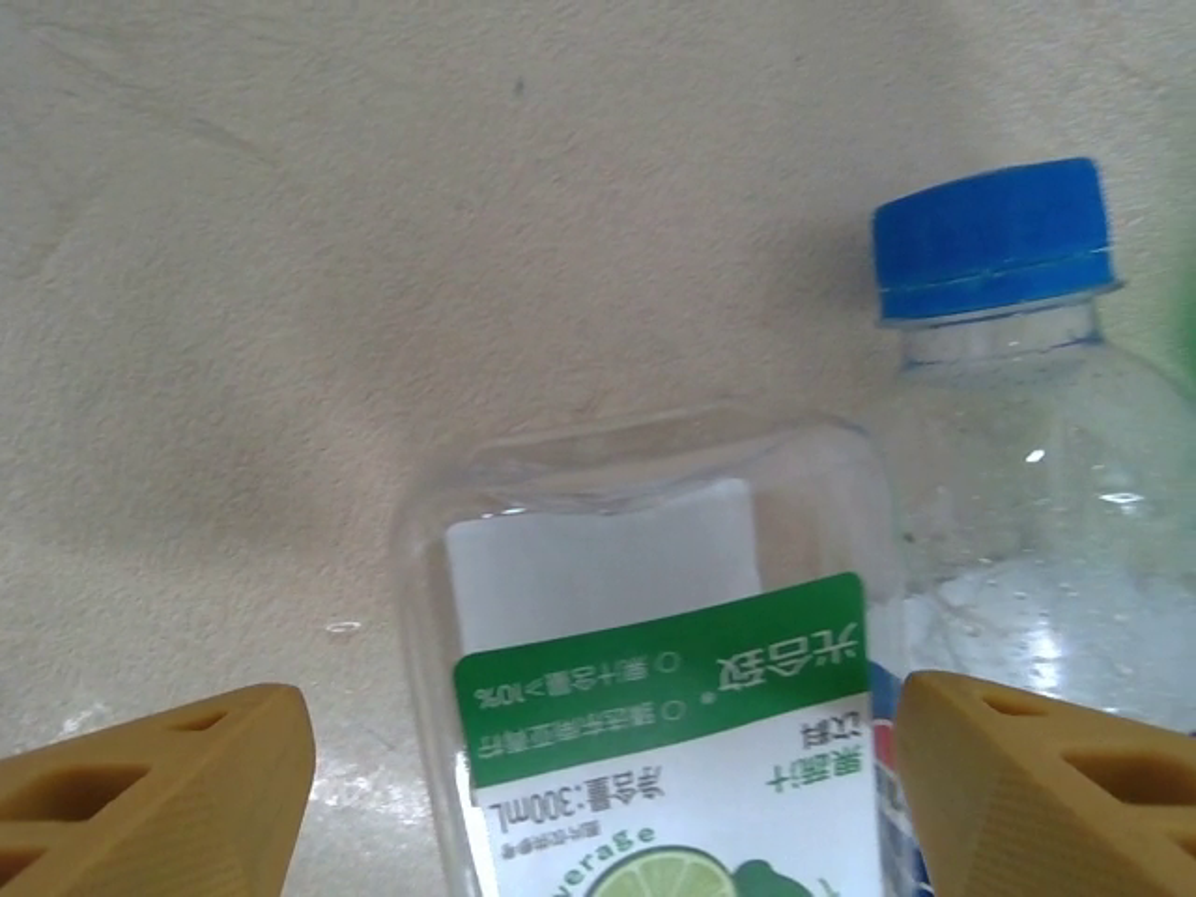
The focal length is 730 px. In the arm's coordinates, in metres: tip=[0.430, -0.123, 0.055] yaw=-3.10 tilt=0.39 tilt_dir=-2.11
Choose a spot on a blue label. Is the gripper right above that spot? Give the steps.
Blue label: pixel (903, 868)
Going straight down, the gripper lands at: (596, 709)
Offset right in the image ≈ 0.042 m
Offset up in the image ≈ -0.025 m
Image right, in the arm's axes = (cos(yaw), sin(yaw)) = (cos(-3.10), sin(-3.10)) = (-0.999, -0.042)
Image up, in the arm's axes = (-sin(yaw), cos(yaw)) = (0.042, -0.999)
Move = offset right * image right + offset up * image up = 0.042 * (-0.999, -0.042) + (-0.025) * (0.042, -0.999) = (-0.043, 0.023) m
New position = tip + move = (0.430, -0.123) + (-0.043, 0.023) = (0.387, -0.100) m
Length of the move = sqrt((-0.043)^2 + 0.023^2) = 0.049 m
Lined up (within 0.02 m)? 0.049 >= 0.02, so no
